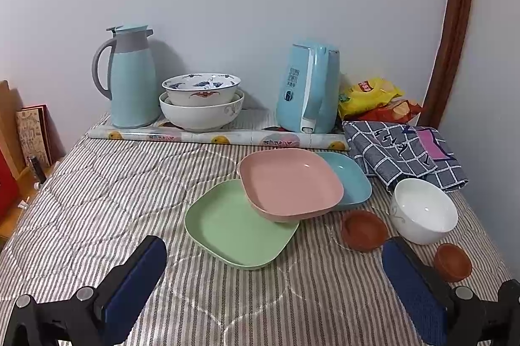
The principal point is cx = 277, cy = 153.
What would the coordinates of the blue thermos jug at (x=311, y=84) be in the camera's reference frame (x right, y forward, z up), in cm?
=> (6.9, 47.1, 15.3)
